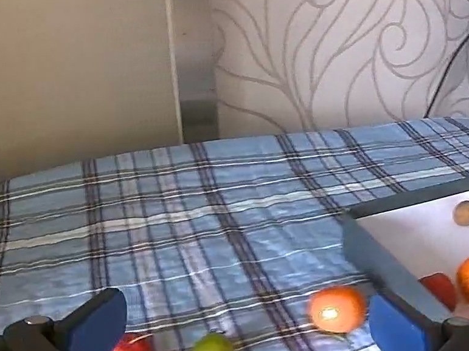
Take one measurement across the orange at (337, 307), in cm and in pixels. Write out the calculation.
Real span ≈ 3.3 cm
Edge pixels: (337, 286), (337, 334)
Span in the image = 334 − 286 = 48 px
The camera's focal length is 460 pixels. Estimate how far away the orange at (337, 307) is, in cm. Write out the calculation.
Depth = focal length × real span ÷ span in the image = 460 × 3.3 ÷ 48 = 31.6 cm
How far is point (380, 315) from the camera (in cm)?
12.7
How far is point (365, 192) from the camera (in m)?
0.480
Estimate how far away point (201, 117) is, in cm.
62.0
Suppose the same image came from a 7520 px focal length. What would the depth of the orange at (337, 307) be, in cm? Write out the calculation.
Depth = focal length × real span ÷ span in the image = 7520 × 3.3 ÷ 48 = 517.0 cm
